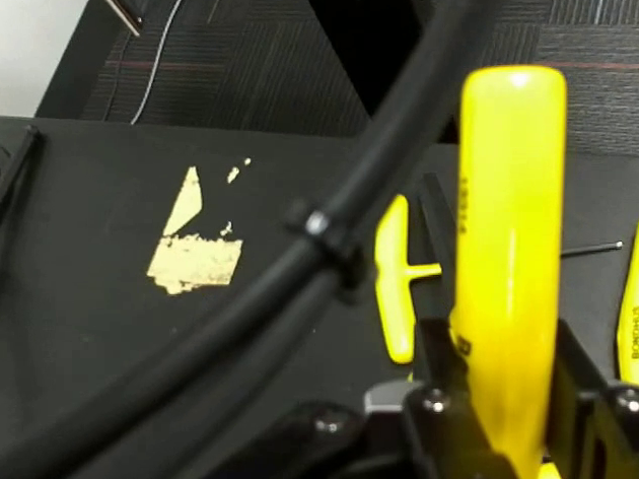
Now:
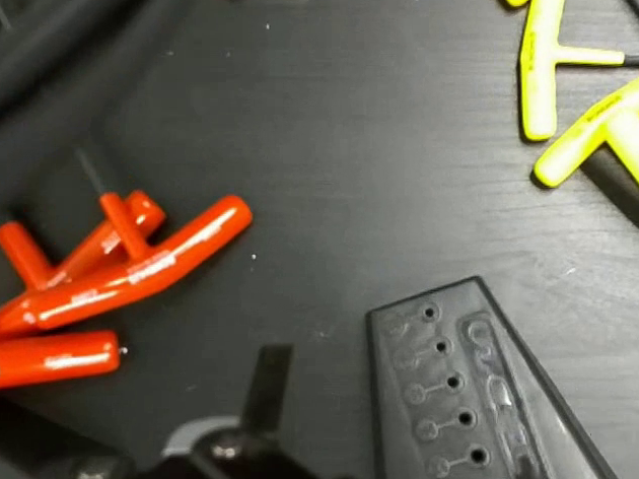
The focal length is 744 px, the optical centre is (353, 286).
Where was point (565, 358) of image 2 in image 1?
out of view
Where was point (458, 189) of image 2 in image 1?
out of view
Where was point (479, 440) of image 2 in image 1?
out of view
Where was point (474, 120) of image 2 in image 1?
hidden
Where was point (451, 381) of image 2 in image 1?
out of view
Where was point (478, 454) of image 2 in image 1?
out of view
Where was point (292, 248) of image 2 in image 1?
out of view
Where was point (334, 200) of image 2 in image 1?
out of view
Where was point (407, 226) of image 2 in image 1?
out of view
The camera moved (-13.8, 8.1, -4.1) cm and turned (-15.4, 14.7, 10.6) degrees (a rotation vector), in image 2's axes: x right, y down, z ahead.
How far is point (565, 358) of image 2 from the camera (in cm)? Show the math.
Match in image 1: out of view, so can't triangulate
Depth by eye ≈ 33.9 cm
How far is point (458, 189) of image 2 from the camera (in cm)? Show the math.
Match in image 1: out of view, so can't triangulate
Depth by eye ≈ 35.1 cm
